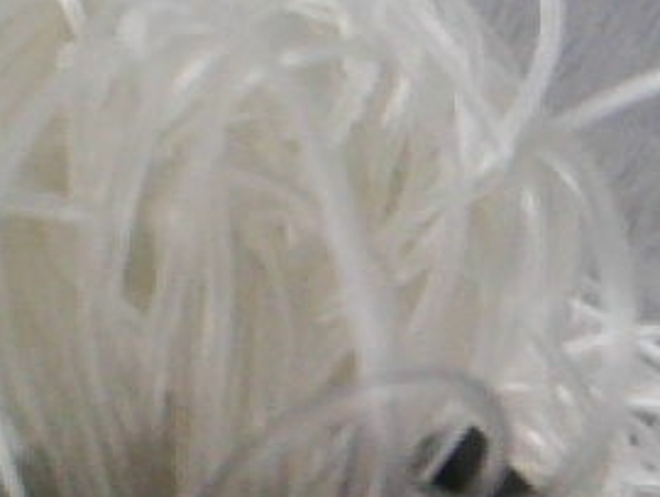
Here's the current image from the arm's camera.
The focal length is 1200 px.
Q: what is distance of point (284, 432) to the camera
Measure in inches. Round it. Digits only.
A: 4
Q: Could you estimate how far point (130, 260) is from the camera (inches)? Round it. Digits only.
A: 4
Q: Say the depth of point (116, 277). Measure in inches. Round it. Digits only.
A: 4
